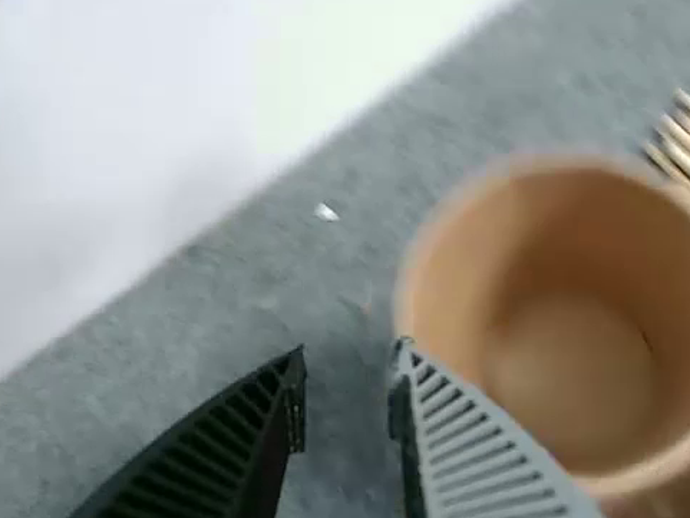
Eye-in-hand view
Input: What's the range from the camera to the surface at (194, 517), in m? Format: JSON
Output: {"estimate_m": 0.088}
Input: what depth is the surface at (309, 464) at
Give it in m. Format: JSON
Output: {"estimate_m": 0.350}
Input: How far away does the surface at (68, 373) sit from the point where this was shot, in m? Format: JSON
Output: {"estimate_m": 0.428}
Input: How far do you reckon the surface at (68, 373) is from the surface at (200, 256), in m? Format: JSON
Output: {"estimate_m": 0.118}
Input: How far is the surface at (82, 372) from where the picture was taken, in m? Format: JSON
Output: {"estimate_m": 0.424}
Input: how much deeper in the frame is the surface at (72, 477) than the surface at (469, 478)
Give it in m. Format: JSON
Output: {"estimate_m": 0.304}
